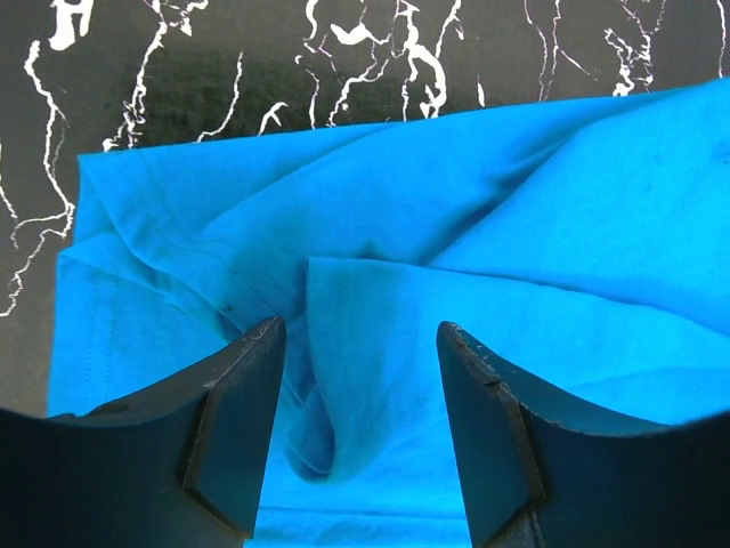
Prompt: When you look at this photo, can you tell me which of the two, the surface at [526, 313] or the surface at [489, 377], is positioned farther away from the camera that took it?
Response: The surface at [526, 313]

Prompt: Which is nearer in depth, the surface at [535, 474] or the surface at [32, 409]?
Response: The surface at [535, 474]

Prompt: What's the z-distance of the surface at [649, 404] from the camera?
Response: 8.2in

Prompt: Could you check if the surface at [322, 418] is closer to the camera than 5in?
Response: No

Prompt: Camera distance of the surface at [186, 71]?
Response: 6.9in

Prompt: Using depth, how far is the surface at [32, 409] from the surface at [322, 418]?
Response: 4.4in

